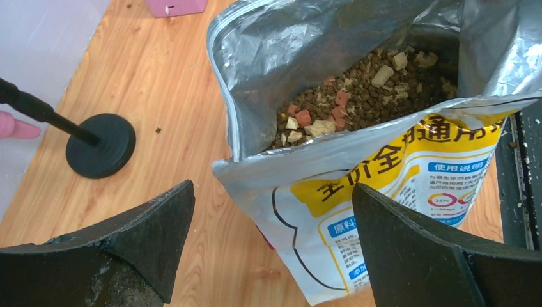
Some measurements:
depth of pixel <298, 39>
~17.8 cm

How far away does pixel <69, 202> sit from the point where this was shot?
~41.8 cm

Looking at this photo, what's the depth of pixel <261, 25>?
~15.7 cm

